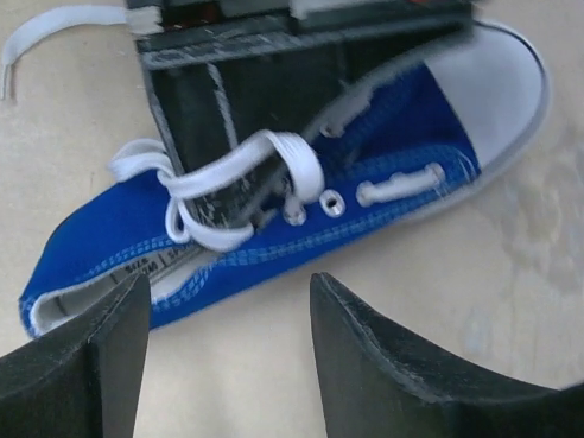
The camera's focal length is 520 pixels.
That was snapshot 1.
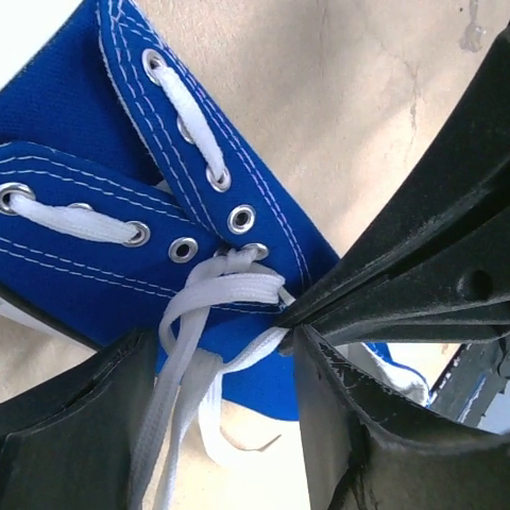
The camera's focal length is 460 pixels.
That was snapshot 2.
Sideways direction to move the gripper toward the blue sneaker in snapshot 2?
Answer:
Left.
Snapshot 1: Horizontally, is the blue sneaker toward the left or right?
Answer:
Right.
